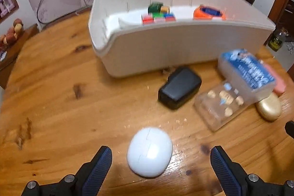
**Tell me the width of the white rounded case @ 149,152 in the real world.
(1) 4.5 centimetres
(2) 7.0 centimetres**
1

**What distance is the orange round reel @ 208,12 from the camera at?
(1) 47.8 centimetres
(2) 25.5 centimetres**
2

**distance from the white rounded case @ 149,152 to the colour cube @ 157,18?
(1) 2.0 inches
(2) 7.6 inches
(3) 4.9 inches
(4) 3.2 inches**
2

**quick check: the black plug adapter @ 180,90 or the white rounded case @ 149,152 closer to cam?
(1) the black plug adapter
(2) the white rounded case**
2

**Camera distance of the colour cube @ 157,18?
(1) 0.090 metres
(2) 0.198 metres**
2

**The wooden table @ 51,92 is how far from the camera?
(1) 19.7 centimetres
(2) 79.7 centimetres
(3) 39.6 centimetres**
1

